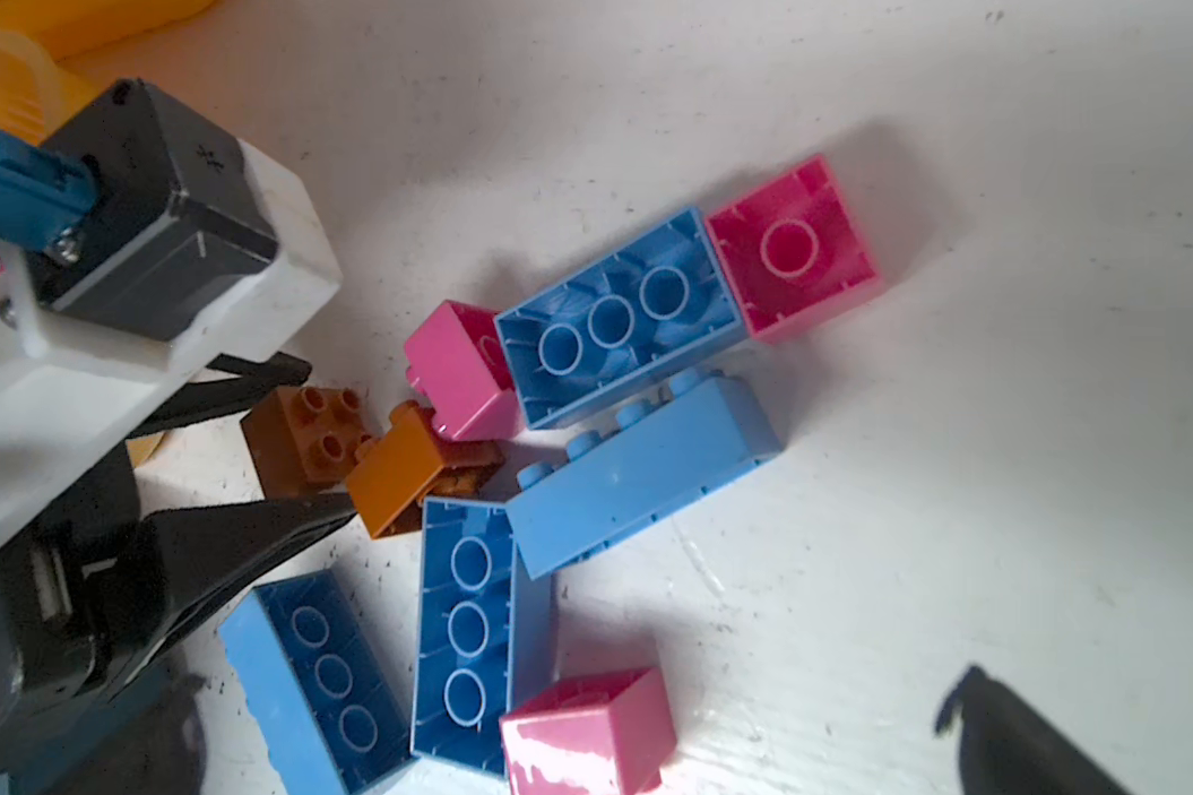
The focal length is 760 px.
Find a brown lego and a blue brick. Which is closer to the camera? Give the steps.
Brown lego: pixel (304, 430), depth ≈ 23.8 cm
Blue brick: pixel (642, 312), depth ≈ 19.9 cm
Depths: 19.9 < 23.8
Closer: blue brick
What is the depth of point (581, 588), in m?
0.216
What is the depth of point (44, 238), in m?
0.128
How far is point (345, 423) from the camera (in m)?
0.252
